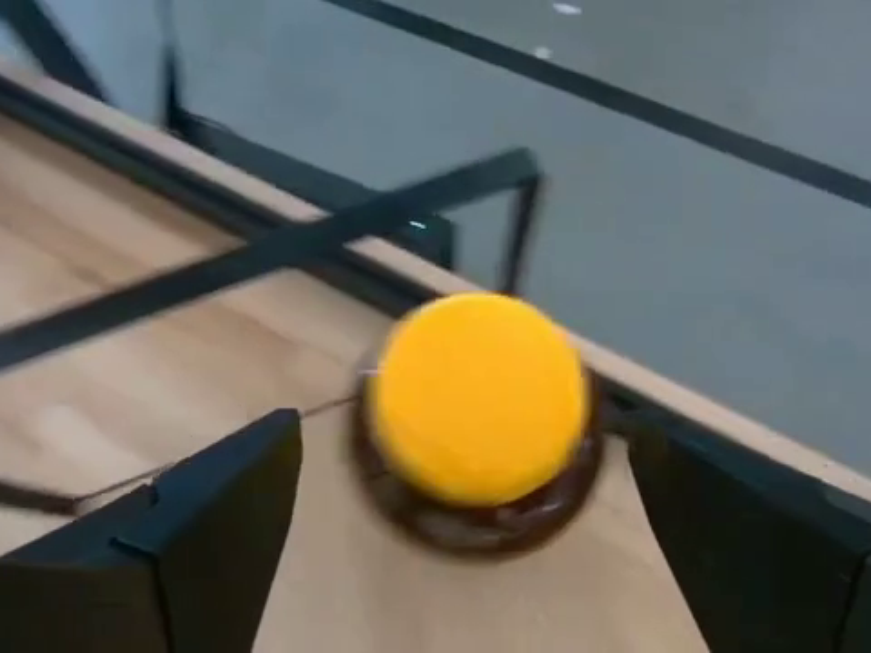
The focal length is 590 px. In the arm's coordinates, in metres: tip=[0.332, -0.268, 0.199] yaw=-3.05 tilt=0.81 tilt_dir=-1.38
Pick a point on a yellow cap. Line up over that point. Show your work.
Yellow cap: pixel (474, 399)
Where the gripper would land: (474, 466)
Error right in the image: about 0.001 m
Error up in the image: about 0.015 m
Image right, in the arm's axes = (cos(yaw), sin(yaw)) = (cos(-3.05), sin(-3.05)) = (-0.996, -0.091)
Image up, in the arm's axes = (-sin(yaw), cos(yaw)) = (0.091, -0.996)
Move = error right * image right + error up * image up = 0.001 * (-0.996, -0.091) + 0.015 * (0.091, -0.996) = (0.000, -0.015) m
Target = tip + move = (0.332, -0.268) + (0.000, -0.015) = (0.332, -0.283) m
Distance to move = sqrt(0.000^2 + (-0.015)^2) = 0.015 m
Lined up already (within 0.02 m)? 0.015 < 0.02, so yes
